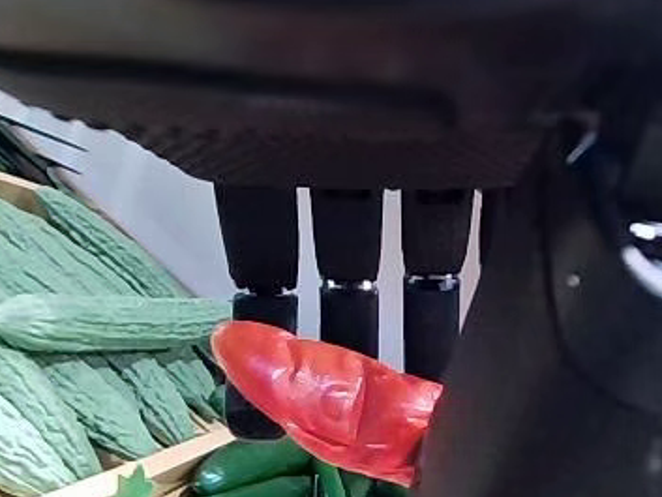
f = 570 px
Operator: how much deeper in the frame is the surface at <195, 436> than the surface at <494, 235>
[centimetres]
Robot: About 42.8 centimetres.
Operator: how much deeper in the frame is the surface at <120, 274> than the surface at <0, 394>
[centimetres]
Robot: About 27.7 centimetres.
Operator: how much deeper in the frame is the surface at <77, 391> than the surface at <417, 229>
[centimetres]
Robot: About 26.3 centimetres.
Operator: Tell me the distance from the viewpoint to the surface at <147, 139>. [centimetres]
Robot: About 8.3 centimetres.
